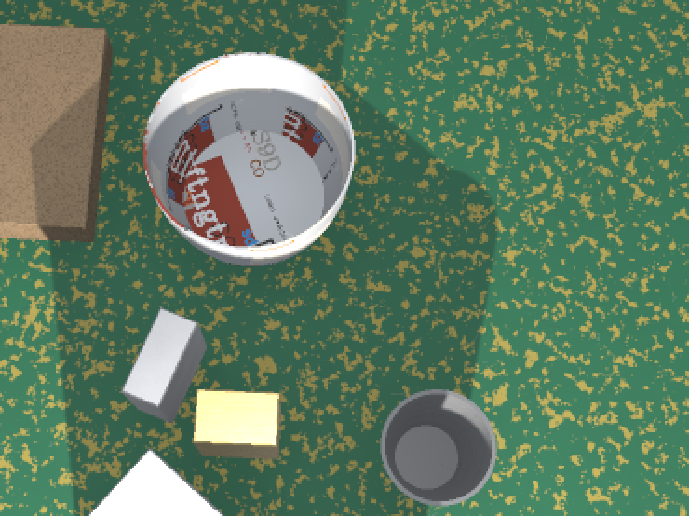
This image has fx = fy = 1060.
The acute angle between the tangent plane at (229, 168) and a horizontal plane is 0°.
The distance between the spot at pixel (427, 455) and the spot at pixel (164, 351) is 0.159 m.
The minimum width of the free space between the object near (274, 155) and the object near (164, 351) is 0.038 m.
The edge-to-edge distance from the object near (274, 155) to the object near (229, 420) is 0.071 m.
